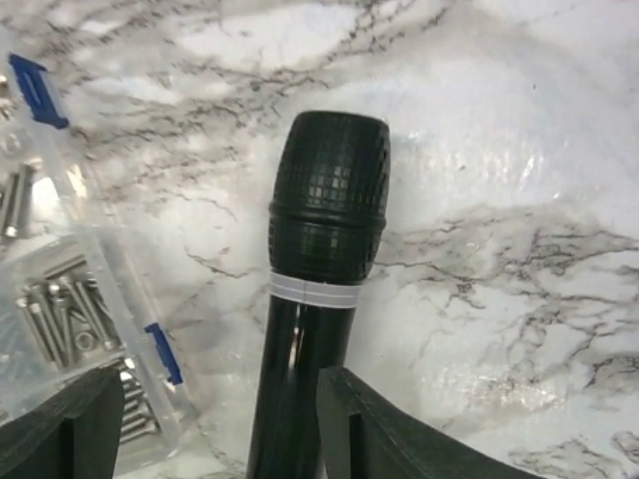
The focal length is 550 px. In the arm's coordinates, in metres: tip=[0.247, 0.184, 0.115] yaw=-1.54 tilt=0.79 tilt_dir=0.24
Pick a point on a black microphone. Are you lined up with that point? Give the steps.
Black microphone: at (315, 293)
Going straight down, the gripper lands at: (264, 340)
Gap right in the image ≈ 0.021 m
Gap up in the image ≈ 0.019 m
Image right, in the arm's axes = (cos(yaw), sin(yaw)) = (cos(-1.54), sin(-1.54)) = (0.031, -1.000)
Image up, in the arm's axes = (-sin(yaw), cos(yaw)) = (1.000, 0.031)
Move = gap right · image right + gap up · image up = 0.021 · (0.031, -1.000) + 0.019 · (1.000, 0.031) = (0.020, -0.020) m
Target = tip + move = (0.247, 0.184) + (0.020, -0.020) = (0.267, 0.164) m
Distance to move = √(0.020² + (-0.020)²) = 0.028 m
Lined up (within 0.02 m)? 0.028 ≥ 0.02, so no
